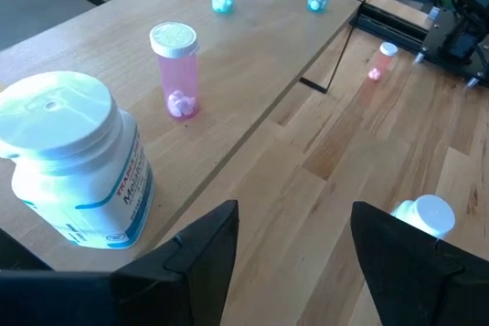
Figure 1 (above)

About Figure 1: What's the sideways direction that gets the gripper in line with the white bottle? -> left
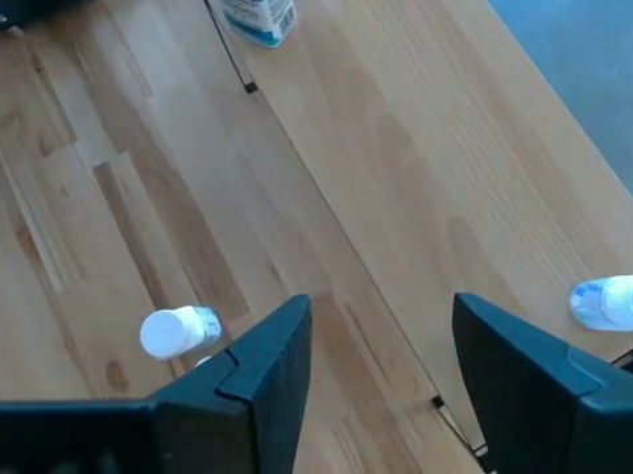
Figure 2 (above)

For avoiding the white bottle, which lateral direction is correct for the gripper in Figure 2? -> left
